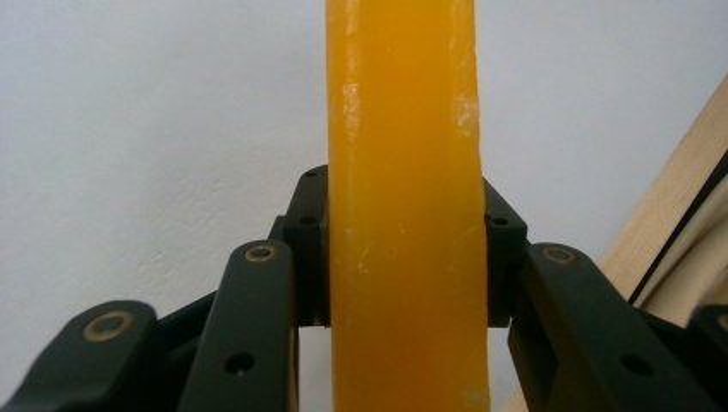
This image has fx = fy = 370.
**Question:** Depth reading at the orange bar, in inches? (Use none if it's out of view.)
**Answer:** 3.1 inches

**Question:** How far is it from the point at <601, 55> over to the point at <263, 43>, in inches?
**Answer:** 7.0 inches

